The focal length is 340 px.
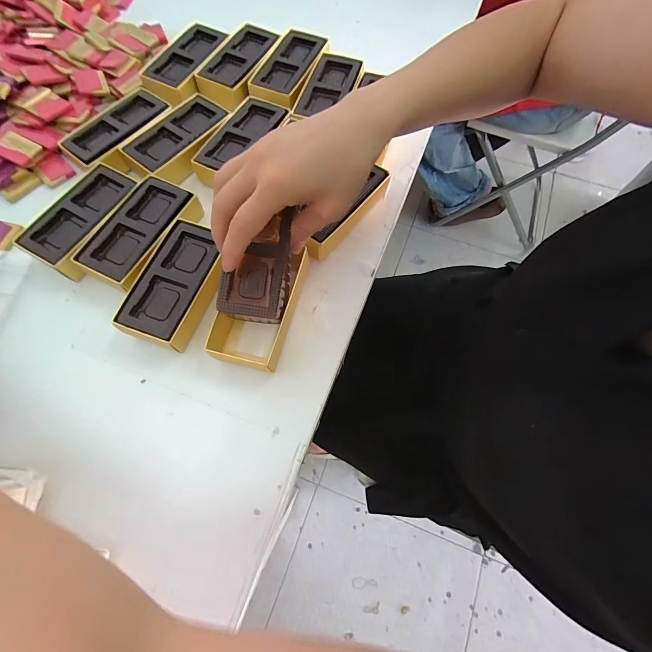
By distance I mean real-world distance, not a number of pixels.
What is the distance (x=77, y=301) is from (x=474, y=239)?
3.822 feet

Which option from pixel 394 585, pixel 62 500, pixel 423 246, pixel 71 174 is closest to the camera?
pixel 62 500

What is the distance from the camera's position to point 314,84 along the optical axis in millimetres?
391

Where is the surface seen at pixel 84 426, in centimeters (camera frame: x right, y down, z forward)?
(-19.8, 8.2, 28.6)

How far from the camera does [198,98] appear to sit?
38.0cm

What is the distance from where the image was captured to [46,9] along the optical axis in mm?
431

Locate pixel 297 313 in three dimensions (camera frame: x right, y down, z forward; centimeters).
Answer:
(-2.6, -1.3, 32.4)

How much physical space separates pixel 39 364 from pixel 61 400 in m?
0.043

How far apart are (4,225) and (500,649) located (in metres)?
1.186

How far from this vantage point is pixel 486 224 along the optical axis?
114.7 cm

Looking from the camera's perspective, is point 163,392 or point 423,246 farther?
point 423,246

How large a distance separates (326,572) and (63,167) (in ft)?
3.139

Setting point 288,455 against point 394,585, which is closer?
point 288,455

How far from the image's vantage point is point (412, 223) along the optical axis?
3.975 feet

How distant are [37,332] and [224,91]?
32.5 cm

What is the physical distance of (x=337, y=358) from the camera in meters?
0.310

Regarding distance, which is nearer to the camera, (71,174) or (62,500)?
(62,500)

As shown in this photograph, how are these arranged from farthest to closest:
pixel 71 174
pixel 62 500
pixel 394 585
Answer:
1. pixel 394 585
2. pixel 71 174
3. pixel 62 500

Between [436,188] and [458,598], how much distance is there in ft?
3.595

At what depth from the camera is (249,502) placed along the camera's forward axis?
0.881 feet

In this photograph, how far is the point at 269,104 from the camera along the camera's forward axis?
379 mm

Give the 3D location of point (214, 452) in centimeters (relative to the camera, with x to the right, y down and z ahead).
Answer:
(-9.0, 10.2, 28.2)

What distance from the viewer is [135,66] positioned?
16.72 inches
